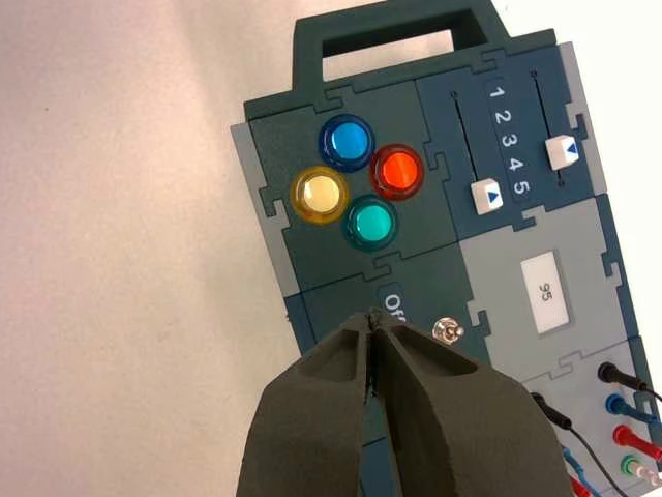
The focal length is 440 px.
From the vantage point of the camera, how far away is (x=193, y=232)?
12.65 inches

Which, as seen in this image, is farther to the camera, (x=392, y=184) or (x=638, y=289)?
(x=638, y=289)

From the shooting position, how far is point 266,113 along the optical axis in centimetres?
24.1

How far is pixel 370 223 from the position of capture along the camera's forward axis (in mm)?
244

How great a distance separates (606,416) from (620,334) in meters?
0.06

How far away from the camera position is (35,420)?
30.9 cm

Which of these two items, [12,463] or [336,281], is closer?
[336,281]

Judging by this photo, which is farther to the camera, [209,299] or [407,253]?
[209,299]

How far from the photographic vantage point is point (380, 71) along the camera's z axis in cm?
25.1

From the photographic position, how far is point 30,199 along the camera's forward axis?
30.3 cm

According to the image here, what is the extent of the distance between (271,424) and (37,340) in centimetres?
30.7

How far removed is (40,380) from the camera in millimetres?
308

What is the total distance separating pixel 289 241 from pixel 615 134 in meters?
0.31

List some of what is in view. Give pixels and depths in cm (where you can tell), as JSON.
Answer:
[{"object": "blue plug", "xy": [618, 402], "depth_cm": 28.2}, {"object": "toggle switch", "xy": [447, 331]}]

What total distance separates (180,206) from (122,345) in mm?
108

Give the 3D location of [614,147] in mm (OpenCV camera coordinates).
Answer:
(245, -87, 373)

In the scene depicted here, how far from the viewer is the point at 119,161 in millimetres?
312

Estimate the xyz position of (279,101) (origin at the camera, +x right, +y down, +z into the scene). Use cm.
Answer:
(-2.8, -8.0, 24.2)
